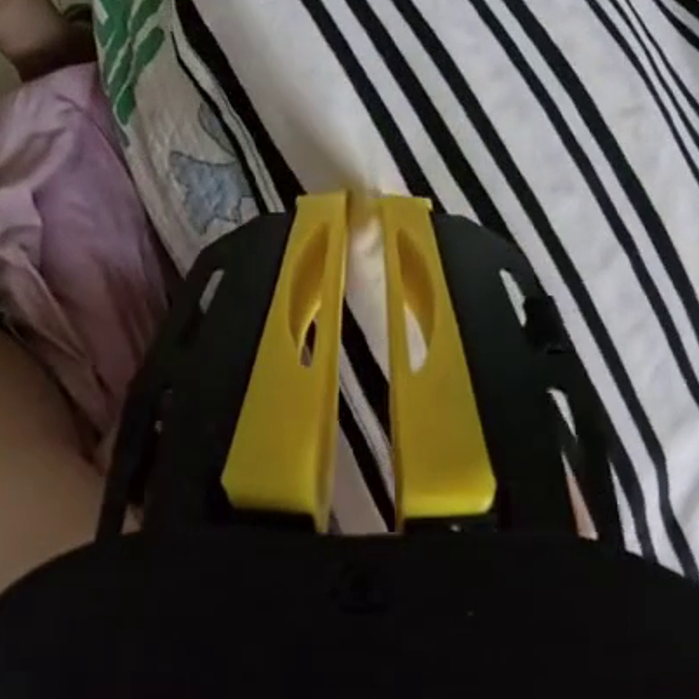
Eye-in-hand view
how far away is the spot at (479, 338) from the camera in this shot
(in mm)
82 millimeters
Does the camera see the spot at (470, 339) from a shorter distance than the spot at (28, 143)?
yep
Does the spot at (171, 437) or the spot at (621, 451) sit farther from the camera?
the spot at (621, 451)
